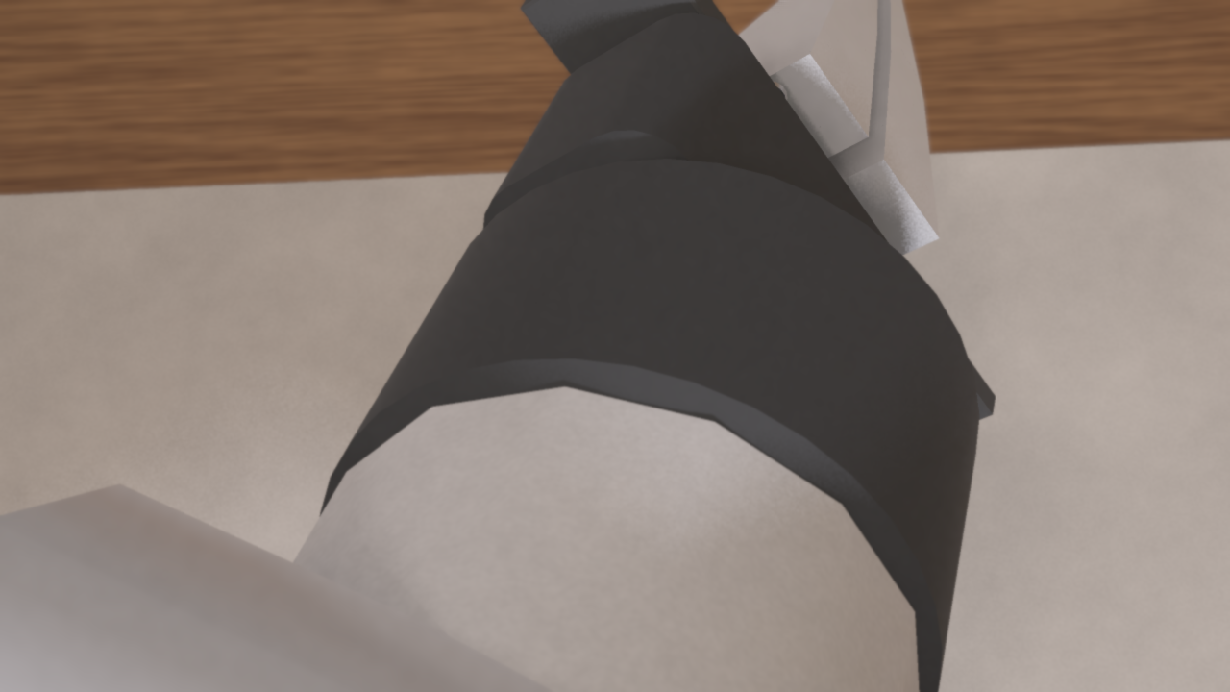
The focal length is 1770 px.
Input: What distance is pixel 844,49 from the camera at (millimeters)?
Output: 280 mm
Input: What distance is pixel 751,29 from the camera at (millimeters)?
Output: 317 mm
Input: What distance is pixel 25,70 from the camera at (millimeters)?
Output: 1619 mm
